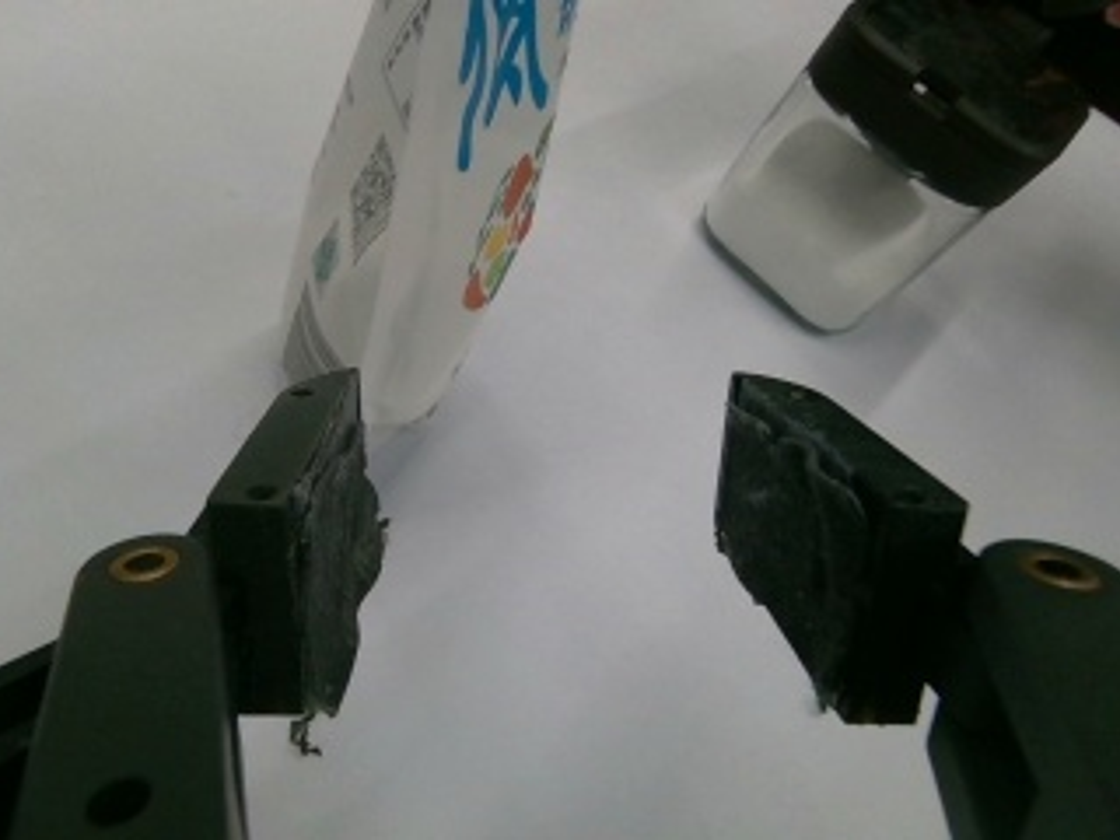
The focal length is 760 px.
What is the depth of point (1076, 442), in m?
0.289
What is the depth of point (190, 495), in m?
0.174
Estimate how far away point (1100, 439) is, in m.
0.296
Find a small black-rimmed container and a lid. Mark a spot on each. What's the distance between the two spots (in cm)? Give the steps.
Small black-rimmed container: pixel (929, 113), depth ≈ 21.2 cm
Lid: pixel (929, 68), depth ≈ 21.6 cm
Difference in the image plane ≈ 1.4 cm
Depth difference = 21.6 - 21.2 = 0.4 cm
Straight-line distance = √(difference in the image plane² + depth difference²) = √(1.4² + 0.4²) = 1.5 cm
